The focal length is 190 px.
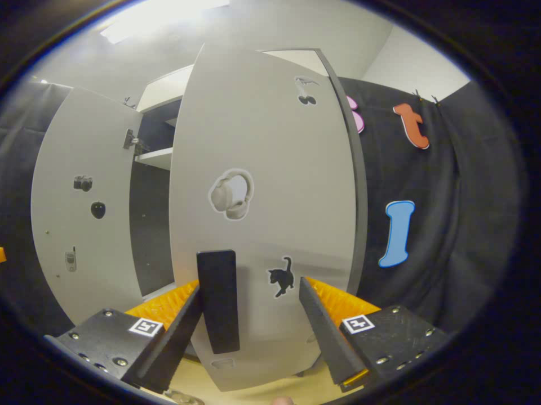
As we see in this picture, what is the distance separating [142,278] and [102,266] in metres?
0.160

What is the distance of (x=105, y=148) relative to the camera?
25.5 centimetres

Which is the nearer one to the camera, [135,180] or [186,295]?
[186,295]

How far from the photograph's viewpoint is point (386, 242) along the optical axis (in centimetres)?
62.4

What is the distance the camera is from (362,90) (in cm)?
62.2

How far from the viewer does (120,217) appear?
31.2cm

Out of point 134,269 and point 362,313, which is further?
point 134,269

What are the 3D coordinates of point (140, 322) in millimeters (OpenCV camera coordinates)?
(-66, 72, 56)

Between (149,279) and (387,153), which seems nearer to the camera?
(149,279)

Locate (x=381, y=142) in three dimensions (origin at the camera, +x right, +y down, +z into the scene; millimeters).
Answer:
(471, -282, 617)

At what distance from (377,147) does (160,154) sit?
76.1cm

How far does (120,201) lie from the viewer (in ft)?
1.032

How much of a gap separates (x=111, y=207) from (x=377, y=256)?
35.71 inches

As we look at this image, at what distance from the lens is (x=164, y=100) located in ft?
1.104

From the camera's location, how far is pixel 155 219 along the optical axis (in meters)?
0.450

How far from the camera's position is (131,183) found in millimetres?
357

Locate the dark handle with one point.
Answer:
(218, 301)

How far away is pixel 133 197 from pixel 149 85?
0.410m
